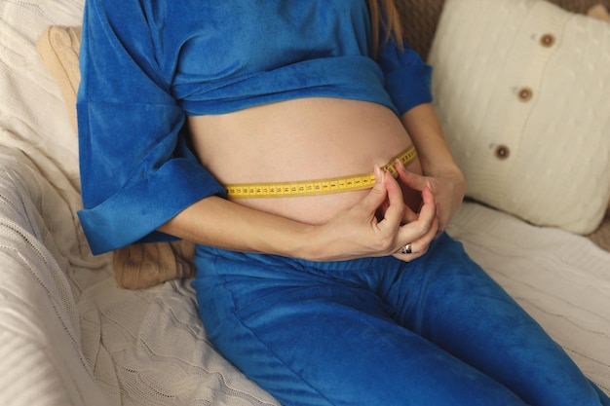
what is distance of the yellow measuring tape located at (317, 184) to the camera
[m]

1.29

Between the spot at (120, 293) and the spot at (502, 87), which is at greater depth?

spot at (502, 87)

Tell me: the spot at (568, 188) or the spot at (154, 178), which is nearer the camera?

spot at (154, 178)

